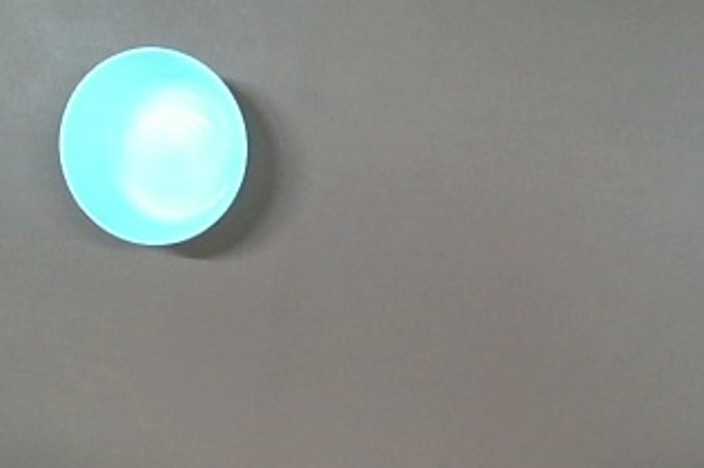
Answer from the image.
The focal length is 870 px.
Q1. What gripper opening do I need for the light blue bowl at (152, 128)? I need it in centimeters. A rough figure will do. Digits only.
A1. 12

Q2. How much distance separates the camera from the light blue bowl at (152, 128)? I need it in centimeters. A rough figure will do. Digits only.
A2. 57

